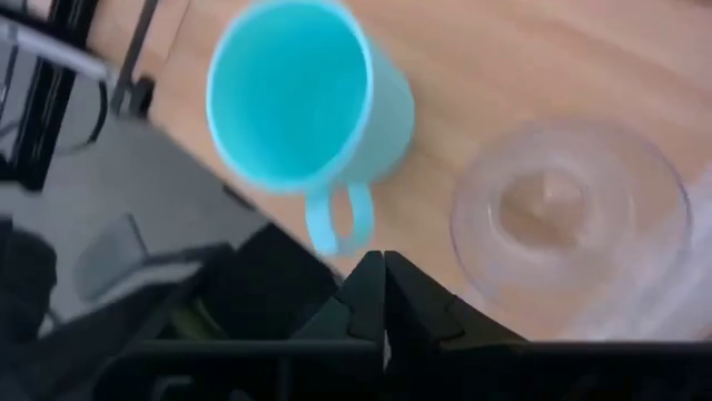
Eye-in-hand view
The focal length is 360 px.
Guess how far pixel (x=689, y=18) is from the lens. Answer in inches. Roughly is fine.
7
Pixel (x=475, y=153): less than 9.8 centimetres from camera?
no
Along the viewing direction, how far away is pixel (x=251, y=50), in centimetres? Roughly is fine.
18
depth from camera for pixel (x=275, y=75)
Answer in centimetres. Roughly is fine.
20
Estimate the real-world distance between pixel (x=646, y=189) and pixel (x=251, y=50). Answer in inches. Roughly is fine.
8
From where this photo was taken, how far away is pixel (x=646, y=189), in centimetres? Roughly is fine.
18
